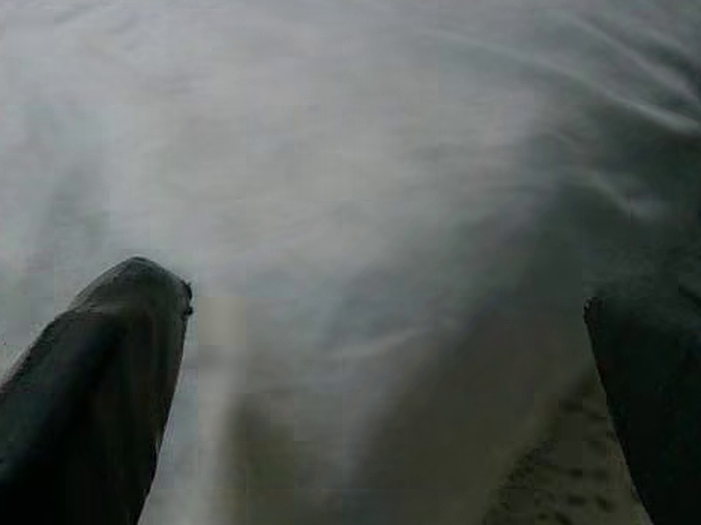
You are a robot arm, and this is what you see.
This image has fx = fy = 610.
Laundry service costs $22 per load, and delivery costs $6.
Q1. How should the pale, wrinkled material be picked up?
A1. Pinch a raised fold gently and lift slowly so it doesn't snag.

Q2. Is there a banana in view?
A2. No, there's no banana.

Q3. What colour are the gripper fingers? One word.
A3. Black

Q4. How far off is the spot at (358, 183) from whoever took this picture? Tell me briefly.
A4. Looks like 14.7 cm.

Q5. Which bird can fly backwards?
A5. The hummingbird

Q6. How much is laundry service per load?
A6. $22 per load

